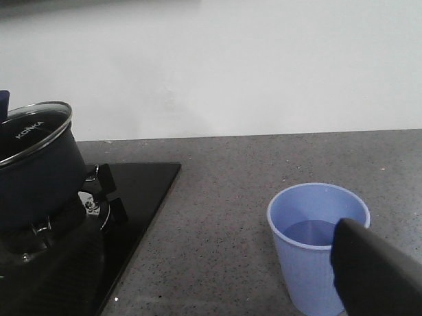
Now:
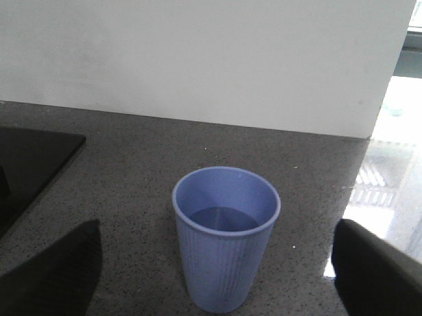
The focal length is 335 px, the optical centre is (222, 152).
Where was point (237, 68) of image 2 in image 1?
[308, 79]
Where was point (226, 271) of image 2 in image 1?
[325, 280]
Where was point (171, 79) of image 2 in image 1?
[246, 100]
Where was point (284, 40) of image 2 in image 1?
[353, 44]
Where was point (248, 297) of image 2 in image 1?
hidden
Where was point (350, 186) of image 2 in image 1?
out of view
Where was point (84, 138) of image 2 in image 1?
[180, 164]
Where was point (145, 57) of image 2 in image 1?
[221, 84]
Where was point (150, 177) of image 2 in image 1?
[240, 194]
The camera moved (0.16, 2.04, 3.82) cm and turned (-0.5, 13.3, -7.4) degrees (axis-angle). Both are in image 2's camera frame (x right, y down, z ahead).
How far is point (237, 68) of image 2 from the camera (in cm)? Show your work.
In image 1: (308, 79)
Lens distortion: small
Without the rotation = (308, 79) rotated by (0.5, -13.3, 7.4) degrees = (237, 85)
Shift in y = 85 - 68 = 17 px
Pixels from centre = 85 - 152 = -67 px
Depth = (focal length * move down - pixels from centre * move ahead) / shift = (335 * 2.04 - (-67) * 3.82) / 17 = (683.4 - (-255.94)) / 17 = 939.34 / 17 = 55.3 cm
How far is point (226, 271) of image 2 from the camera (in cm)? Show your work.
In image 1: (325, 280)
Lens distortion: small
Without the rotation = (325, 280) rotated by (0.5, -13.3, 7.4) degrees = (228, 279)
Shift in y = 279 - 271 = 8 px, too small to triangulate
Depth by eye: about 24.9 cm
